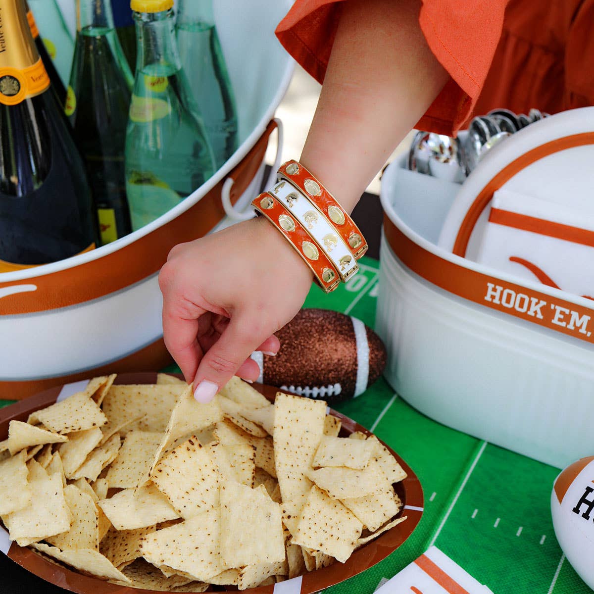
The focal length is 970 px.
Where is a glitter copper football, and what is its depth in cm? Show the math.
Position in the image: (324, 356)
Opposite edges: (255, 360), (385, 353)
Apparent size = sqrt((385 - 255)^2 + (360 - 353)^2) = 130 px
Actual size: about 8.8 cm
Depth = focal length * actual size / apparent size = 970 * 8.8 / 130 = 65.7 cm
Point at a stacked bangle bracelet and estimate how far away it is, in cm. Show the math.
Position in the image: (314, 225)
Opposite edges: (278, 172), (350, 275)
Apparent size = sqrt((350 - 278)^2 + (275 - 172)^2) = 126 px
Actual size: about 6.6 cm
Depth = focal length * actual size / apparent size = 970 * 6.6 / 126 = 50.8 cm
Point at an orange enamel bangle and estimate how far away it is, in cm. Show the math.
Position in the image: (298, 240)
Opposite edges: (260, 194), (337, 285)
Apparent size = sqrt((337 - 260)^2 + (285 - 194)^2) = 119 px
Actual size: about 6.2 cm
Depth = focal length * actual size / apparent size = 970 * 6.2 / 119 = 50.5 cm
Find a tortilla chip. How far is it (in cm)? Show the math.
Position in the image: (296, 440)
Opposite edges: (291, 499), (300, 397)
Apparent size = sqrt((300 - 291)^2 + (499 - 397)^2) = 102 px
Actual size: about 6.1 cm
Depth = focal length * actual size / apparent size = 970 * 6.1 / 102 = 58.0 cm
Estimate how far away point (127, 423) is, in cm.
59.3
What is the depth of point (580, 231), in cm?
57.6
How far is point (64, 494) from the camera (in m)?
0.547
